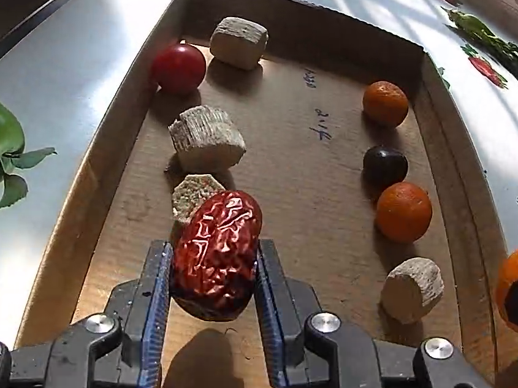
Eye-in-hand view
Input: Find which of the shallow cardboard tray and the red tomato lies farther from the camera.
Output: the shallow cardboard tray
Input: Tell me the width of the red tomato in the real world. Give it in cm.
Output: 3.1 cm
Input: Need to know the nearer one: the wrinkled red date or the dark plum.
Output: the wrinkled red date
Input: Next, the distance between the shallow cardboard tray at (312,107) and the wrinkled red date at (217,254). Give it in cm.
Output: 15.9 cm
